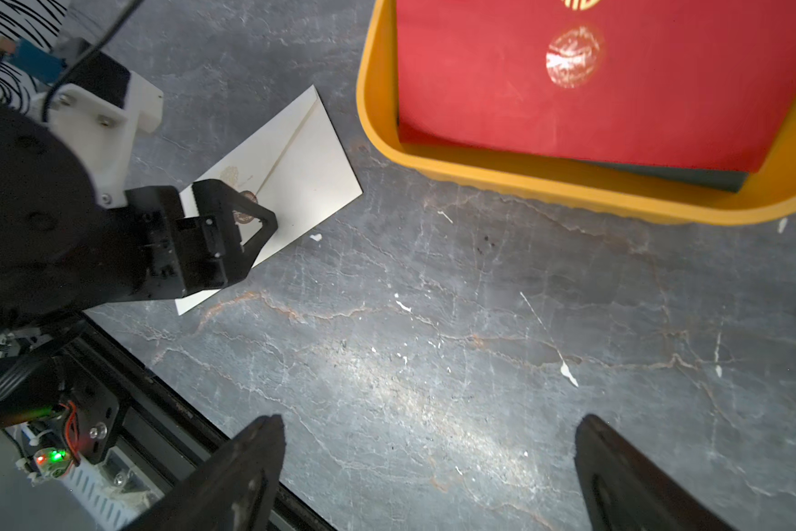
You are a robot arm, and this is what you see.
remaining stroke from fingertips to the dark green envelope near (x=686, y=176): 12 cm
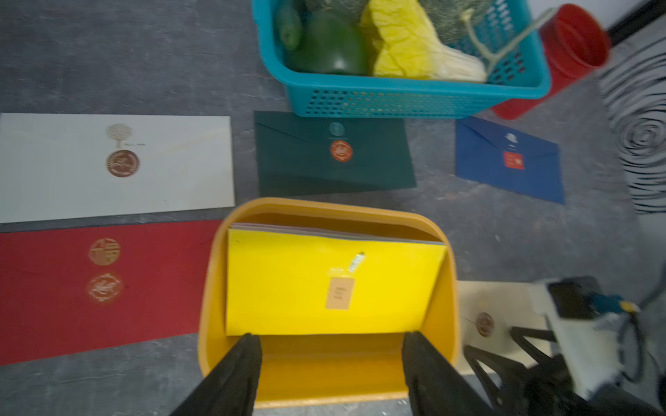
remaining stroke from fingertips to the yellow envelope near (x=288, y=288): 10 cm
